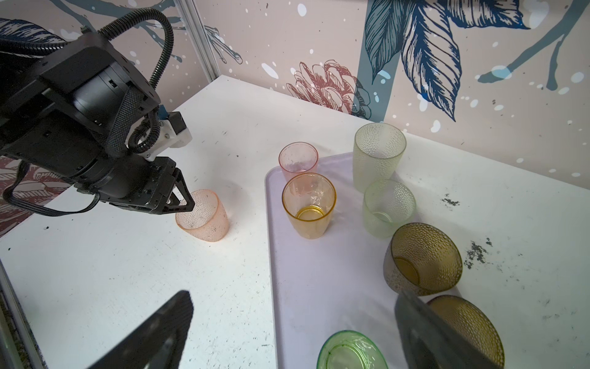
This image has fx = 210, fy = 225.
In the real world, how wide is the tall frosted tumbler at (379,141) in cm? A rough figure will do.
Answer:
~7 centimetres
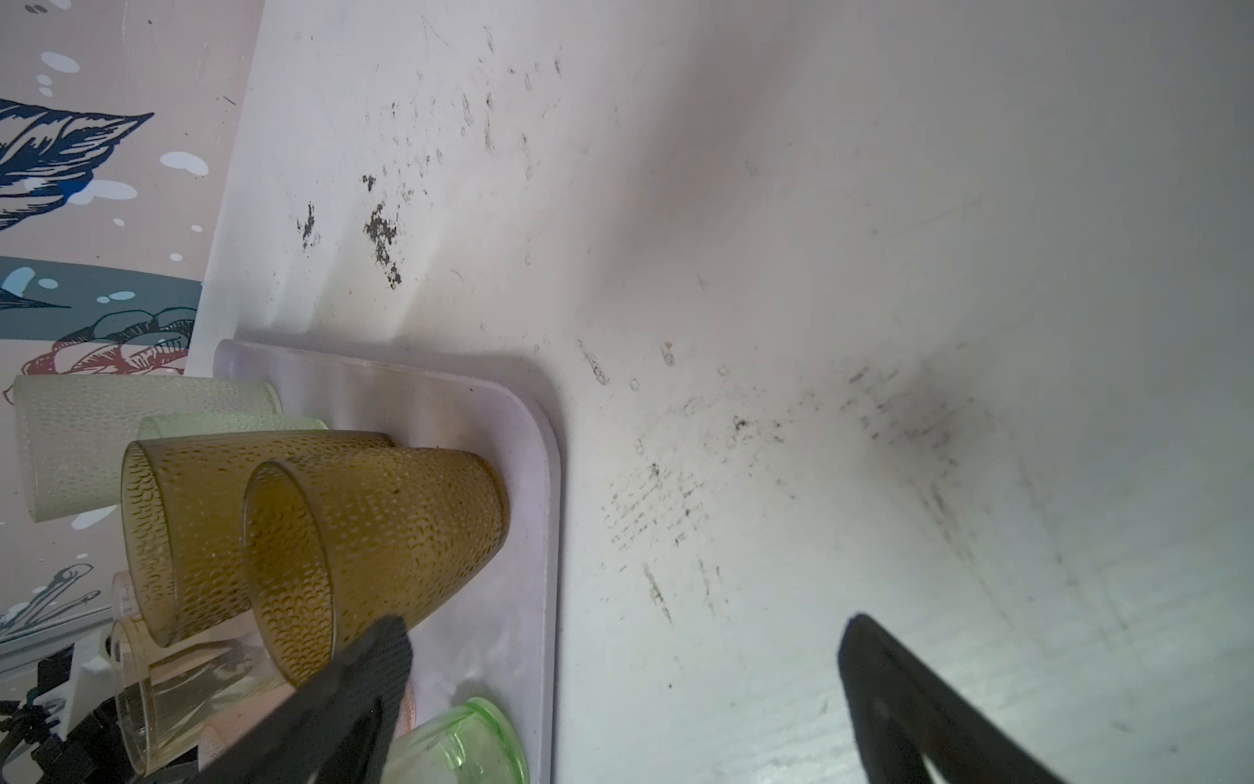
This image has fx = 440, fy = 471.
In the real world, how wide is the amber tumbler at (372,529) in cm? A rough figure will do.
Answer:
~6 centimetres
